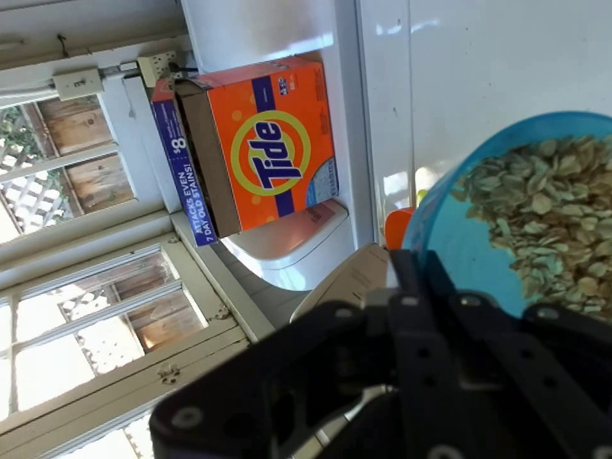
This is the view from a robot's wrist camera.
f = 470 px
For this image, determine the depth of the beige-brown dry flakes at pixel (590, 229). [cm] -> The beige-brown dry flakes at pixel (590, 229) sits about 17.2 cm away.
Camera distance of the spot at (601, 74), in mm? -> The spot at (601, 74) sits about 342 mm away.
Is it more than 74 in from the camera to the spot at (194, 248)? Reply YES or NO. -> NO.
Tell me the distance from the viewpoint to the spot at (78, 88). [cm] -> Close to 126.7 cm.
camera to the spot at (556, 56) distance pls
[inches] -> 14.5 in or so.
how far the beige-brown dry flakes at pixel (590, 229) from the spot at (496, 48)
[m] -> 0.300 m or so.
